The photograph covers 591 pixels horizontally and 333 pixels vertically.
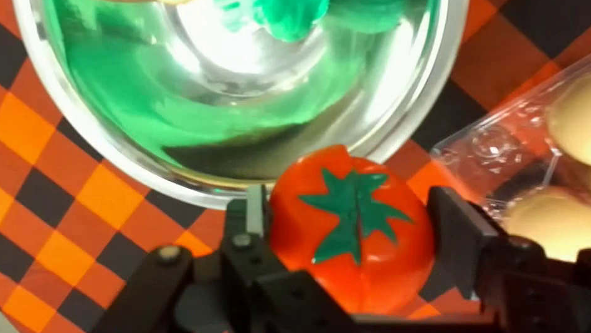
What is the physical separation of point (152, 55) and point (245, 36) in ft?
0.181

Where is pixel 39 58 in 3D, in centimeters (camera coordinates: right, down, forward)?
(-12.7, -5.4, 21.7)

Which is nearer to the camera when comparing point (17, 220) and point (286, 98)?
point (286, 98)

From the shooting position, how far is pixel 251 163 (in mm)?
243

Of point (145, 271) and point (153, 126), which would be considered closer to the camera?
point (145, 271)

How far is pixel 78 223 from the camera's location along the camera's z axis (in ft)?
1.156

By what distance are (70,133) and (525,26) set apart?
29.5cm

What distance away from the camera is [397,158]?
292 mm

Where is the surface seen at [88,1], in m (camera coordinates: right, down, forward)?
(-0.110, -0.087, 0.233)

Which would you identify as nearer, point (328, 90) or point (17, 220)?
point (328, 90)

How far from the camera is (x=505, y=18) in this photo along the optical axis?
25.0 cm

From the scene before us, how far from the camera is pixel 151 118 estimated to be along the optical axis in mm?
248

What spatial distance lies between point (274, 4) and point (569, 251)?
0.189 m

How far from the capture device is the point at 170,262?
0.361ft

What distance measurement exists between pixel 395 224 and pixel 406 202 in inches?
0.44

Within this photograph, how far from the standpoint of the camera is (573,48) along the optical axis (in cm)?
25.2

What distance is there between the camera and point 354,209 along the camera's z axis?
150 millimetres
